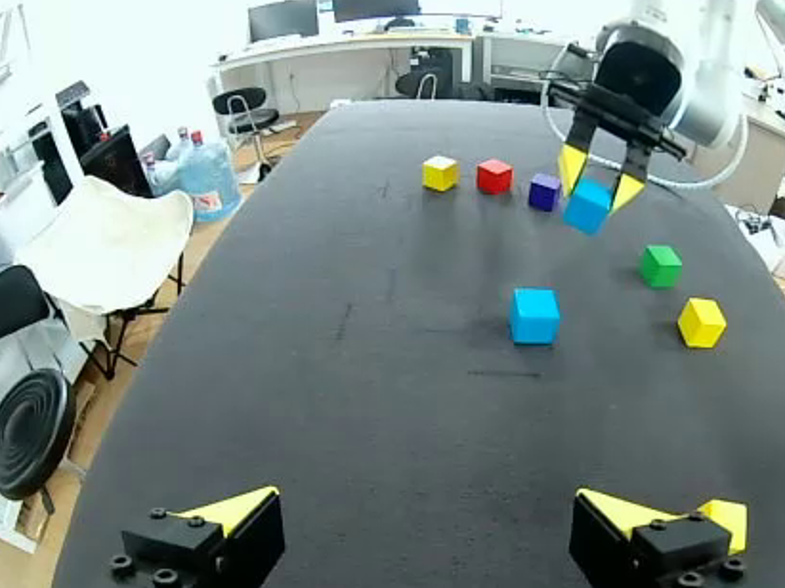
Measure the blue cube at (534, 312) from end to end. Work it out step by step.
Actual size ~ 4.2 cm
Endpoints: (534, 289), (534, 344)
Apparent size = 344 - 289 = 55 px
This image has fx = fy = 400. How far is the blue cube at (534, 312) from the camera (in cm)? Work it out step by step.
Depth = focal length * actual size / apparent size = 400 * 4.2 / 55 = 30.5 cm
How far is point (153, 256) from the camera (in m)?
1.053
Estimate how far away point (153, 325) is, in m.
1.350
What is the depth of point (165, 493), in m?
0.222
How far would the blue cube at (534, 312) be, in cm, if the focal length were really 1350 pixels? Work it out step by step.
Depth = focal length * actual size / apparent size = 1350 * 4.2 / 55 = 103.1 cm
